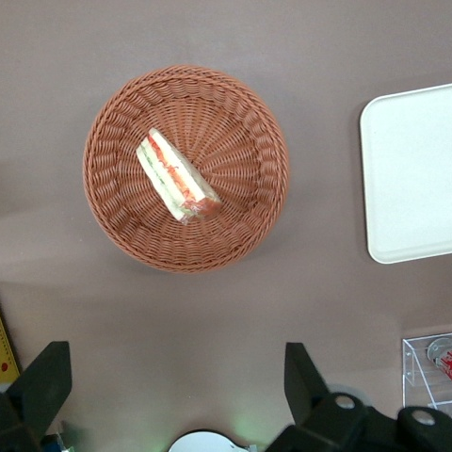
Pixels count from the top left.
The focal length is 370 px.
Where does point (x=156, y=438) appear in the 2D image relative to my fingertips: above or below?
below
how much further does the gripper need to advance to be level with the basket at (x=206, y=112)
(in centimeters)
40.2
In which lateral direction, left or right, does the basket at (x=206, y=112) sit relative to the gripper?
right
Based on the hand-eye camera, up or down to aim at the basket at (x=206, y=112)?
up
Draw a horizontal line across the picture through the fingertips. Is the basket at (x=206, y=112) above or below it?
above
